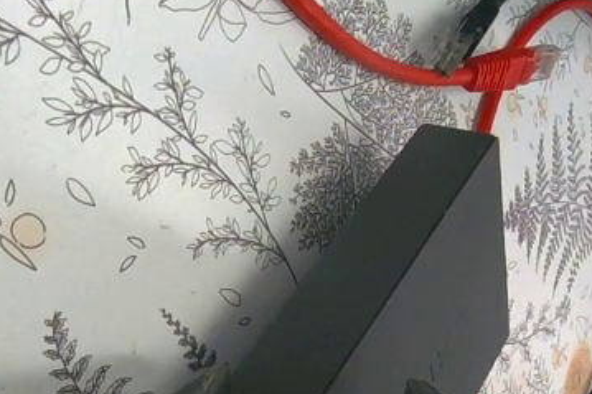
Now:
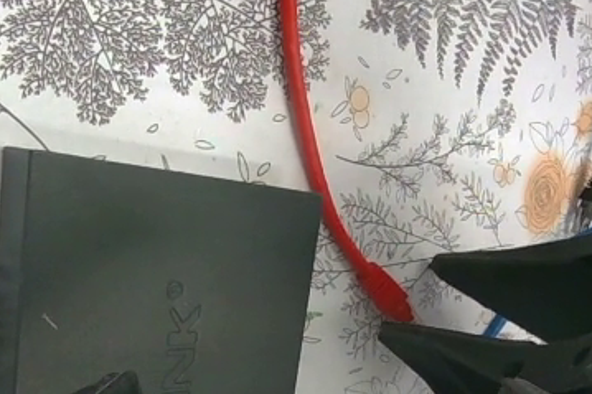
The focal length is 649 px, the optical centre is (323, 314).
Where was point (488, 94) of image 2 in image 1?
[559, 290]
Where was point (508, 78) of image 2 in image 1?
[571, 277]
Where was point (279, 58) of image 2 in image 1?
hidden
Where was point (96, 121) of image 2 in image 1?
hidden
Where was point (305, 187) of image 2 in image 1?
hidden
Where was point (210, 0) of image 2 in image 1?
hidden
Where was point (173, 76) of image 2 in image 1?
hidden
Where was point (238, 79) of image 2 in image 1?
hidden
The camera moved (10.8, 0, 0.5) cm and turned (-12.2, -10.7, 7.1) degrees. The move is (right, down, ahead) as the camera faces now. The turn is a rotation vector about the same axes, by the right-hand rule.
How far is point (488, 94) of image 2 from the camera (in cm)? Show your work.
In image 1: (559, 290)
Lens distortion: small
With the camera's turn undone = (559, 290) rotated by (12.2, 10.7, -7.1) degrees = (706, 97)
Disparity in x = 706 − 488 = 218 px
Pixels from centre = 706 − 323 = 383 px
Depth = (focal length × move right − pixels from centre × move ahead) / disparity = (649 × 10.8 − 383 × 0.5) / 218 = (7009.2 − 191.5) / 218 = 6817.7 / 218 = 31.3 cm
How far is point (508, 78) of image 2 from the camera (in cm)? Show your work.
In image 1: (571, 277)
Lens distortion: small
With the camera's turn undone = (571, 277) rotated by (12.2, 10.7, -7.1) degrees = (721, 80)
Disparity in x = 721 − 508 = 213 px
Pixels from centre = 721 − 323 = 398 px
Depth = (focal length × move right − pixels from centre × move ahead) / disparity = (649 × 10.8 − 398 × 0.5) / 213 = (7009.2 − 199) / 213 = 6810.2 / 213 = 32.0 cm
